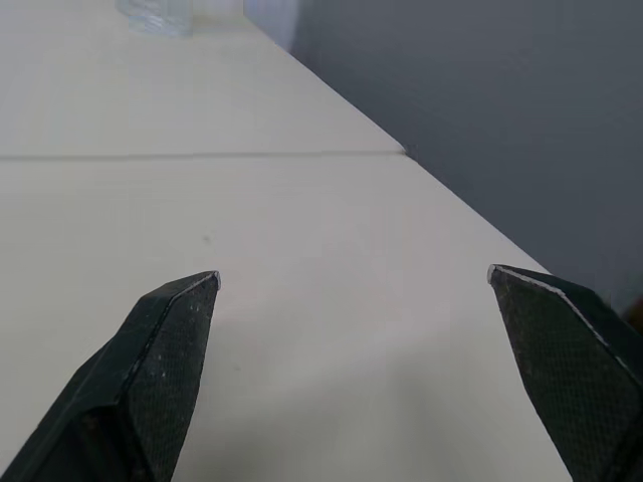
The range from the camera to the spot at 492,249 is 21.1 cm.
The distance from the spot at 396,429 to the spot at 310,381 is 2.7 cm.
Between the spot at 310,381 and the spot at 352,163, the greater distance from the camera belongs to the spot at 352,163.
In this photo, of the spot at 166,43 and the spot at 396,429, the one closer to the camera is the spot at 396,429.
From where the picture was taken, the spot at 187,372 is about 7.9 cm away.
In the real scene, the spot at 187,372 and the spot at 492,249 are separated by 17.9 cm, point to point.
